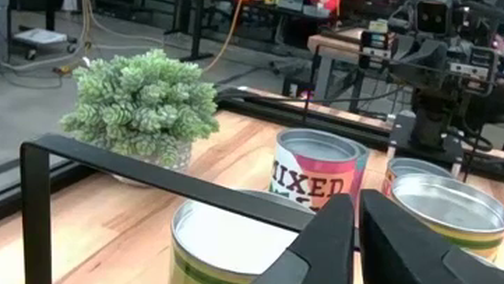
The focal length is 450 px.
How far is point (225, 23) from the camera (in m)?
4.571
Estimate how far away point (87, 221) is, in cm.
42.0
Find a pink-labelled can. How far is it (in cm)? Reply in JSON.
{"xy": [314, 164], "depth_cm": 26.1}
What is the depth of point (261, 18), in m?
4.326
